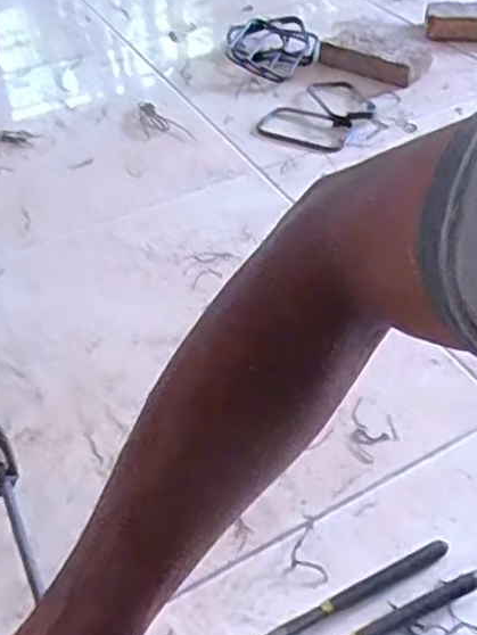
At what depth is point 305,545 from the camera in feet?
2.122

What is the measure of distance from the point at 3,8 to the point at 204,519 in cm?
133.5

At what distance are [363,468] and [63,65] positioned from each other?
841 millimetres

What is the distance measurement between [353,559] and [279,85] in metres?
0.780

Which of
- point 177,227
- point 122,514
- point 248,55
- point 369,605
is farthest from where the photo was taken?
point 248,55

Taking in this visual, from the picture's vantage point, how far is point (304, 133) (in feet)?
3.587

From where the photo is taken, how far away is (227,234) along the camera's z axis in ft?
3.058

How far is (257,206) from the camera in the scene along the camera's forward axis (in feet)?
3.188

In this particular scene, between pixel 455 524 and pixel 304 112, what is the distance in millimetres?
692

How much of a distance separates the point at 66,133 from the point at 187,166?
0.201 metres

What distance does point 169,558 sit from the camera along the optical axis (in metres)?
0.370

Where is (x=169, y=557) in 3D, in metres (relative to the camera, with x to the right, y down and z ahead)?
(-0.033, 0.113, 0.370)

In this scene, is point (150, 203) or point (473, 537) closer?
point (473, 537)

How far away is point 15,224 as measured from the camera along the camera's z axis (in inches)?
37.53

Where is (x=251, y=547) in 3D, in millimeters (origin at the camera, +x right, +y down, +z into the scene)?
(11, 191, 649)

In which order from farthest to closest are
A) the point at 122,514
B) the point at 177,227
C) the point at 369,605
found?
the point at 177,227 → the point at 369,605 → the point at 122,514

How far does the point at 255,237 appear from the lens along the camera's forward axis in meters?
0.931

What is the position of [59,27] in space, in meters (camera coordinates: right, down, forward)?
(-0.321, -0.520, 1.328)

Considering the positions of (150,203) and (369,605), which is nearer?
(369,605)

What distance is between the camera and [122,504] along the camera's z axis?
1.221 feet

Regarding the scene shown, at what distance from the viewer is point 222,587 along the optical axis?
0.629 m

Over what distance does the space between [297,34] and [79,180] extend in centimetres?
50.4

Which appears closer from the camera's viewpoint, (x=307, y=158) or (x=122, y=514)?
(x=122, y=514)
